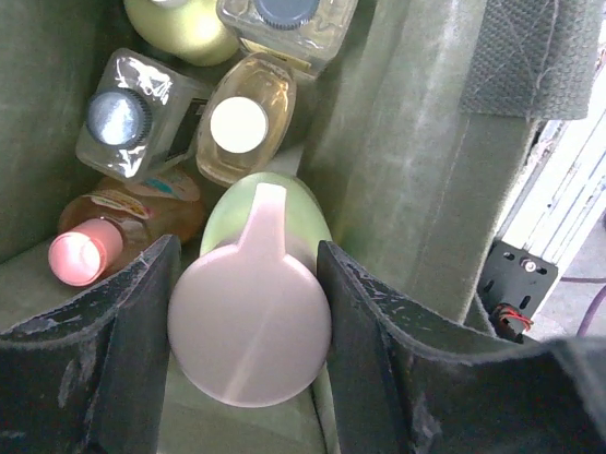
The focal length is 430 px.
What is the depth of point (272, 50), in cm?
27.4
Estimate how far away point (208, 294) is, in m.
0.11
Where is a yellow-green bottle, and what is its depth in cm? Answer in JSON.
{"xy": [180, 1], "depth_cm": 25.9}
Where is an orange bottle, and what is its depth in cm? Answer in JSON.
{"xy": [114, 230], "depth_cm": 24.9}
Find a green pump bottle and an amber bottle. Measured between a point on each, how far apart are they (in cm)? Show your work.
Green pump bottle: at (262, 210), depth ≈ 11.0 cm
Amber bottle: at (240, 127), depth ≈ 23.4 cm
Offset across the image ≈ 4.2 cm
Depth offset = 23.4 − 11.0 = 12.4 cm
Total distance = √(offset across the image² + depth offset²) = √(4.2² + 12.4²) = 13.1 cm
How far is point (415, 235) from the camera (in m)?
0.16
